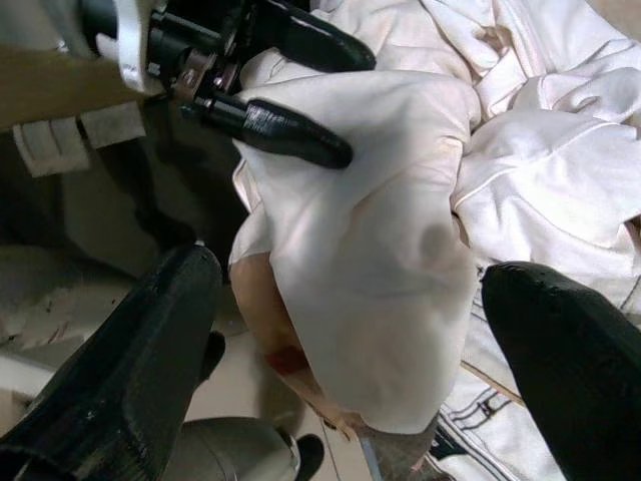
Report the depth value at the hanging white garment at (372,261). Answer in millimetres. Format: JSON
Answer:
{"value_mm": 184}
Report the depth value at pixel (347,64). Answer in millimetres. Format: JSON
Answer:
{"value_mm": 216}
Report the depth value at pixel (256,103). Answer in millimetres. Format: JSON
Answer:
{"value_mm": 182}
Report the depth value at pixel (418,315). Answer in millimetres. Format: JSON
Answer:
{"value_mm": 176}
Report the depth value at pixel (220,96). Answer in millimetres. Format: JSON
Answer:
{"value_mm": 181}
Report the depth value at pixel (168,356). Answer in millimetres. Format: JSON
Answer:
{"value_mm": 71}
